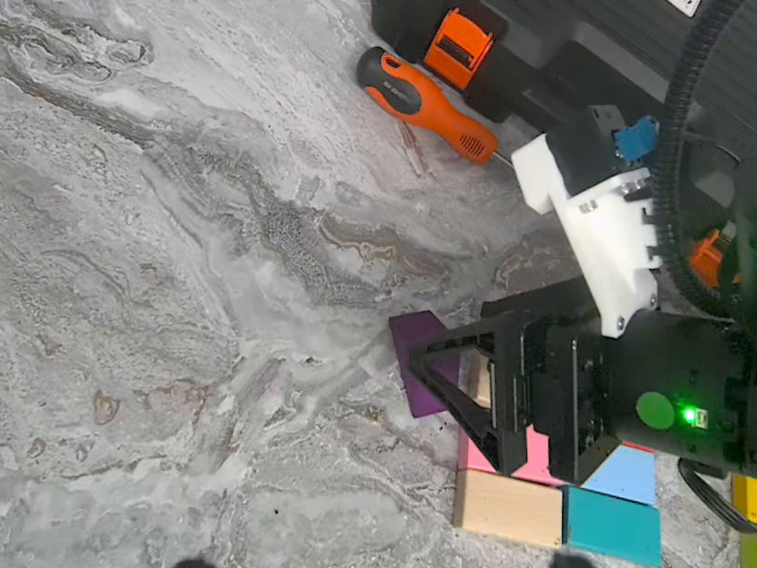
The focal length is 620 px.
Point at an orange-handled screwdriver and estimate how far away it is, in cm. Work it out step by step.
Position in the image: (396, 84)
Opposite edges: (358, 64), (496, 145)
Span in pixels = sqrt((496 - 358)**2 + (145 - 64)**2) = 160 px
Physical span ~ 10.9 cm
Depth = focal length * physical span / span in pixels = 620 * 10.9 / 160 = 42.2 cm
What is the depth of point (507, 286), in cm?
41.4
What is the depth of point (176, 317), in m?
0.347
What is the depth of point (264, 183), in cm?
39.5
